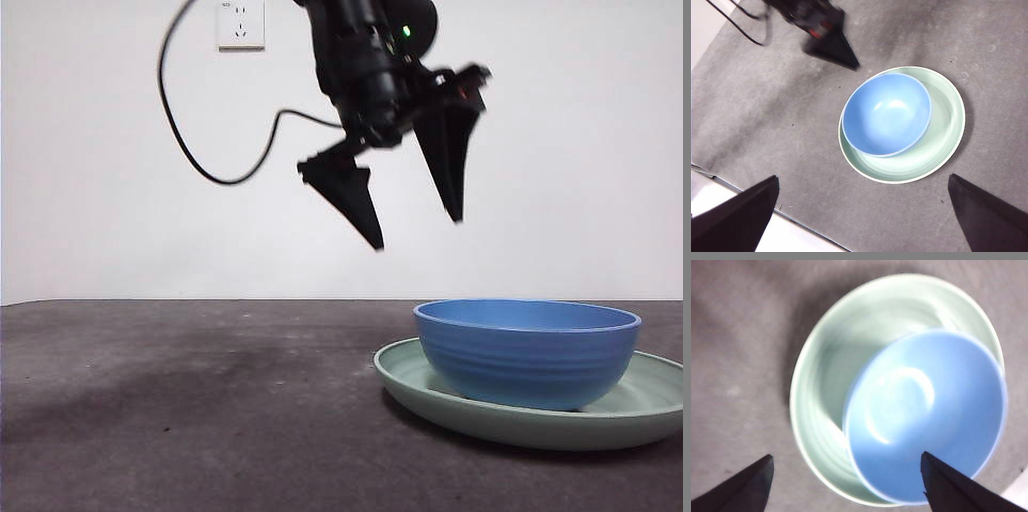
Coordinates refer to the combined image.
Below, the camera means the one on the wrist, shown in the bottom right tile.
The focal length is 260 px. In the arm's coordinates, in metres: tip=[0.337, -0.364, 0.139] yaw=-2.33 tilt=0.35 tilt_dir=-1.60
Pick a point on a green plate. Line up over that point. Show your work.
Green plate: pixel (827, 374)
Spot straight below the gripper: (817, 418)
Offset right in the picture ≈ 0.009 m
Offset up in the picture ≈ 0.037 m
Picture right, in the arm's axes = (cos(yaw), sin(yaw)) = (cos(-2.33), sin(-2.33)) = (-0.688, -0.725)
Picture up, in the arm's axes = (-sin(yaw), cos(yaw)) = (0.725, -0.688)
Move = offset right × picture right + offset up × picture up = 0.009 × (-0.688, -0.725) + 0.037 × (0.725, -0.688) = (0.021, -0.032) m
Target = tip + move = (0.337, -0.364) + (0.021, -0.032) = (0.358, -0.396) m
Distance to move = √(0.021² + (-0.032)²) = 0.038 m
Lined up already (within 0.02 m)? 0.038 ≥ 0.02, so no
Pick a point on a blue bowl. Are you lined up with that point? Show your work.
Blue bowl: pixel (930, 415)
Spot straight below the gripper: (817, 418)
Offset right in the picture ≈ 0.112 m
Offset up in the picture ≈ -0.004 m
Picture right, in the arm's axes = (cos(yaw), sin(yaw)) = (cos(-2.33), sin(-2.33)) = (-0.688, -0.725)
Picture up, in the arm's axes = (-sin(yaw), cos(yaw)) = (0.725, -0.688)
Move = offset right × picture right + offset up × picture up = 0.112 × (-0.688, -0.725) + (-0.004) × (0.725, -0.688) = (-0.080, -0.078) m
Target = tip + move = (0.337, -0.364) + (-0.080, -0.078) = (0.257, -0.442) m
Distance to move = √((-0.080)² + (-0.078)²) = 0.112 m
Lined up (within 0.02 m)? 0.112 ≥ 0.02, so no
